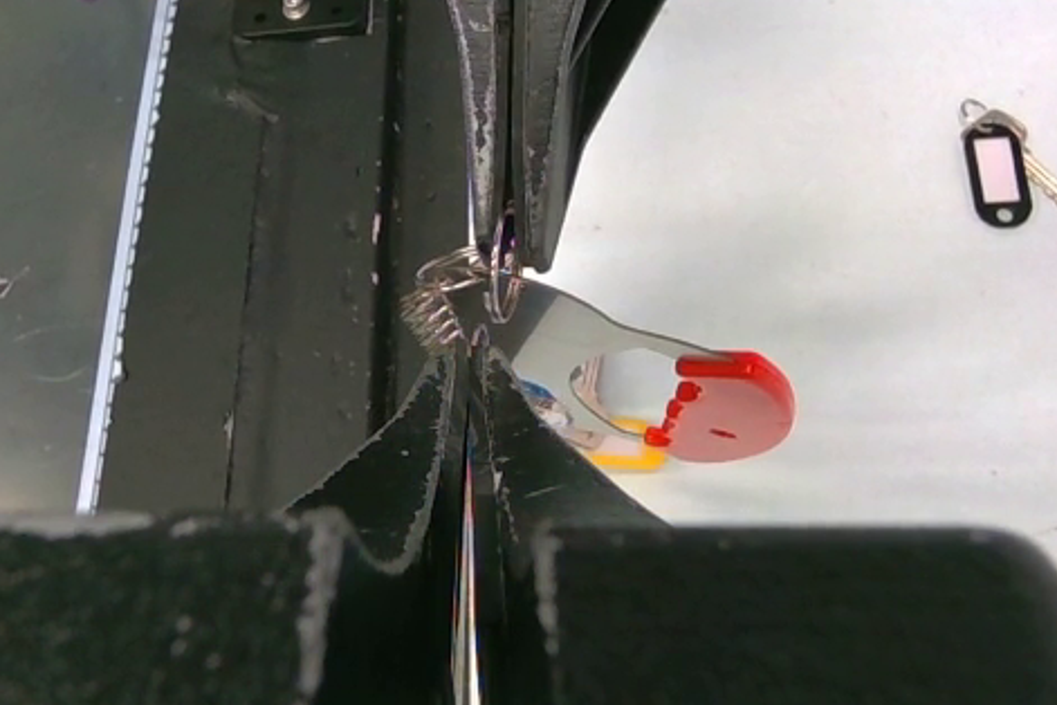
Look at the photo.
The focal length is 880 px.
To drag the small black-rimmed oval tag at 993,147 away from the centre of the photo, which way should it be pulled, right or left?
A. left
B. right
=> B
Between saying the small black-rimmed oval tag at 993,147 is on the photo's right and saying it is on the photo's left, which is the mistake, the first or the second?
A. the second
B. the first
=> A
